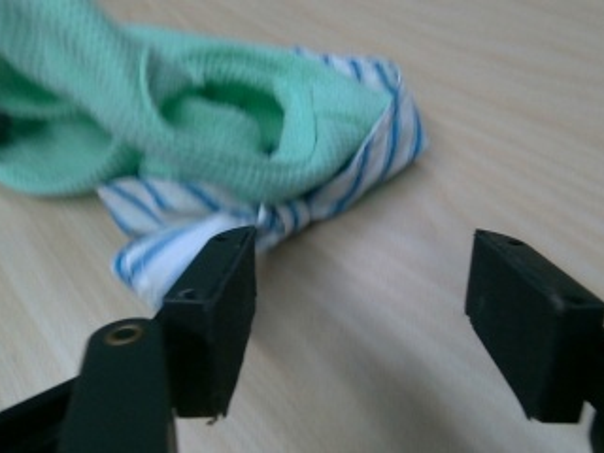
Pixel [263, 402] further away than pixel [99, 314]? no
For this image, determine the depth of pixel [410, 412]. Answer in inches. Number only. 5.1
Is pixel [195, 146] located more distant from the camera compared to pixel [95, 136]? no
